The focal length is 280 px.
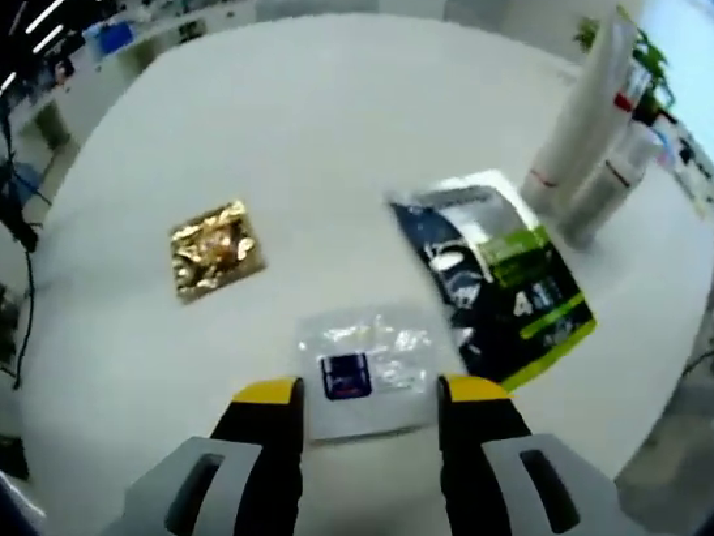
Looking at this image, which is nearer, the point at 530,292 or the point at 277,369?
the point at 277,369

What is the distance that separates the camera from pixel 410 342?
0.147m

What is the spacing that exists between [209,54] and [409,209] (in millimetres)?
611

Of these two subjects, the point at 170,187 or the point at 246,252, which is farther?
the point at 170,187

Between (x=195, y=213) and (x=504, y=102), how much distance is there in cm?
42.8

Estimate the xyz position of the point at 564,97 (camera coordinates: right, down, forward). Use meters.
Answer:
(0.487, -0.397, 0.417)

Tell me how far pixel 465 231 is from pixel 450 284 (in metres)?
0.045

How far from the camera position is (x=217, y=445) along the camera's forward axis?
0.056 m

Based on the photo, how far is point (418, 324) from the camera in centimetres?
15.3

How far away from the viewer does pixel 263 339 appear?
145 mm

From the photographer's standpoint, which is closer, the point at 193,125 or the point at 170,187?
the point at 170,187

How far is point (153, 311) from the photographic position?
0.146 meters

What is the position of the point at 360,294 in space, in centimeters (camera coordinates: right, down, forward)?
(0.2, 1.5, 16.2)

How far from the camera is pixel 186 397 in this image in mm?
123

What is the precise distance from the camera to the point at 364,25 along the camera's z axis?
1.719ft

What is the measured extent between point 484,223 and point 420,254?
6.1cm

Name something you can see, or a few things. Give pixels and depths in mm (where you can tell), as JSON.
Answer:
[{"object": "clear plastic sachet", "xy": [363, 364]}, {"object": "crinkled gold foil sachet", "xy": [216, 249], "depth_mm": 170}, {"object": "white skincare bottles", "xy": [595, 134]}, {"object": "glossy black-and-green pouch", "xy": [503, 281], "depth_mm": 166}]

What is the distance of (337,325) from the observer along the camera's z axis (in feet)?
0.496
